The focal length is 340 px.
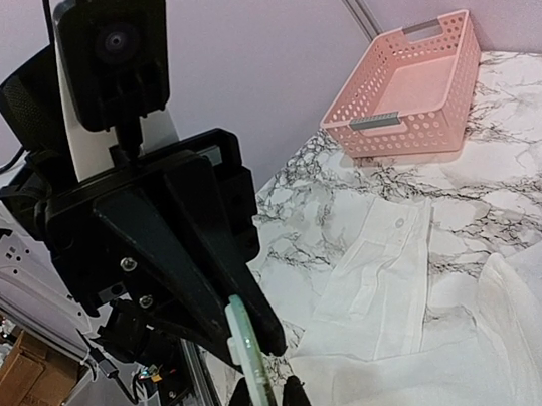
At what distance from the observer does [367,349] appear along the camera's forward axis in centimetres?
31.5

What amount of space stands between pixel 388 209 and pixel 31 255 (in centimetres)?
47.8

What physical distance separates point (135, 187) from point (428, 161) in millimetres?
414

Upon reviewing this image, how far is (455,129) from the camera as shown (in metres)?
0.391

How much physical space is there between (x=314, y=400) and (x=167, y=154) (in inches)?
10.71

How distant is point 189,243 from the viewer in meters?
0.119

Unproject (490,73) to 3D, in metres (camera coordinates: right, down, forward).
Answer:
(0.358, -0.213, 0.456)

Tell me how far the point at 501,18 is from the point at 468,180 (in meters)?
0.315

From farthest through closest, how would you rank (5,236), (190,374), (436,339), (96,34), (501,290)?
(190,374)
(5,236)
(436,339)
(501,290)
(96,34)

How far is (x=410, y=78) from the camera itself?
0.593 m

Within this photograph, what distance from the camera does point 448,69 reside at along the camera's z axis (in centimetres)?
53.0

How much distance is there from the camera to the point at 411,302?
1.037 ft

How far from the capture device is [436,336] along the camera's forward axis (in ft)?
0.916

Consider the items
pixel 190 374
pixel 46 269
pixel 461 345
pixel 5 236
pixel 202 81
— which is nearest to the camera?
pixel 461 345

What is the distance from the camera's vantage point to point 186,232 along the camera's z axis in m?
0.119

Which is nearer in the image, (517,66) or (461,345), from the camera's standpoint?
(461,345)

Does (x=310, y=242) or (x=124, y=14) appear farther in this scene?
(x=310, y=242)

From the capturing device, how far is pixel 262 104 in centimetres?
67.4

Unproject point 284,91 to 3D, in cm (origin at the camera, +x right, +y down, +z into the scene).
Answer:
(2.7, -22.9, 68.5)

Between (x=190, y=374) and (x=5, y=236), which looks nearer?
(x=5, y=236)

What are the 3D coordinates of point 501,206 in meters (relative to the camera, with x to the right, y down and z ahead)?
(0.251, 0.002, 0.316)

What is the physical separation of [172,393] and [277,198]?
1.250 ft

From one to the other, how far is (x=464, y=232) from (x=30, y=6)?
0.741 m
